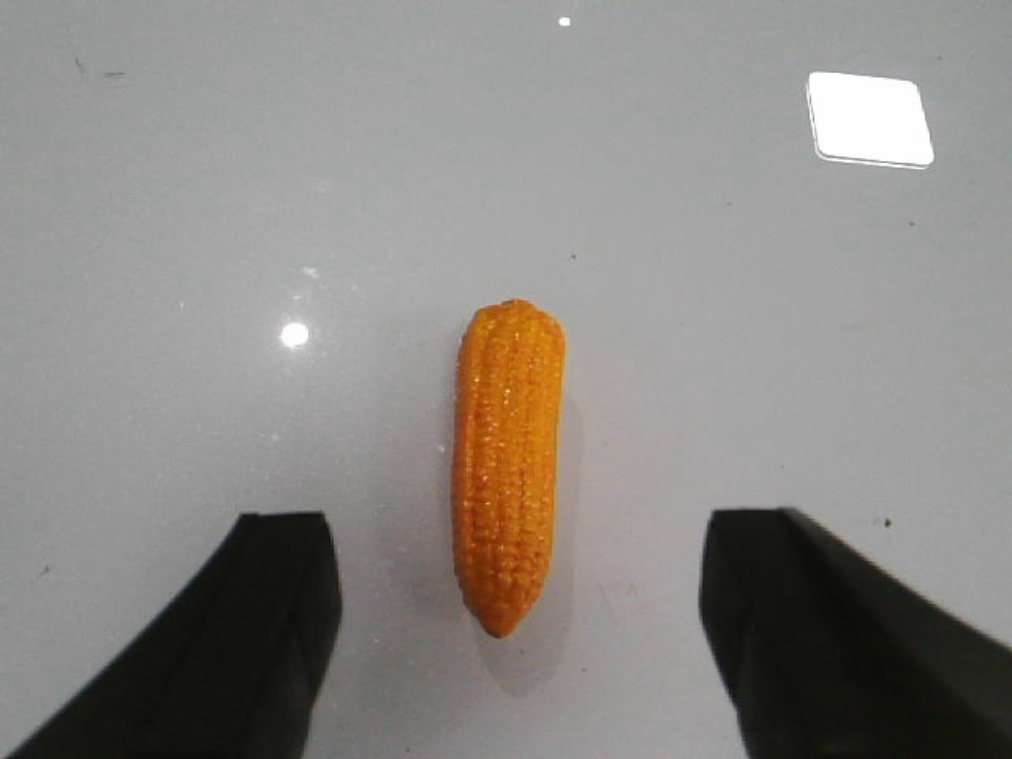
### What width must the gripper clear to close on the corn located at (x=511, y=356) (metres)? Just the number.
0.040

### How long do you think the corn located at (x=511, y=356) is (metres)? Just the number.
0.134

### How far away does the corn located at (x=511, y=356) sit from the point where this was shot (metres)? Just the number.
0.316

